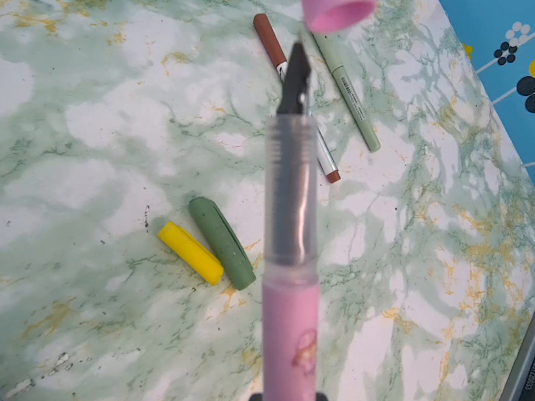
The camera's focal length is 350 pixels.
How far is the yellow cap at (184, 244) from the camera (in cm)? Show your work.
Real span ≈ 4.1 cm
Edge pixels: (164, 226), (220, 277)
Apparent span = √((220 - 164)² + (277 - 226)²) = 76 px
Distance from the camera = focal length · real span / apparent span = 350 · 4.1 / 76 = 18.9 cm
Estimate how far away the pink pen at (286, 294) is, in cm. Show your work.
Real span ≈ 1.1 cm
Edge pixels: (263, 294), (319, 294)
Apparent span = 319 - 263 = 56 px
Distance from the camera = focal length · real span / apparent span = 350 · 1.1 / 56 = 6.9 cm
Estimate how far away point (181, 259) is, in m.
0.20
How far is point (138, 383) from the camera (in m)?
0.17
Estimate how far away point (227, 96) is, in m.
0.26
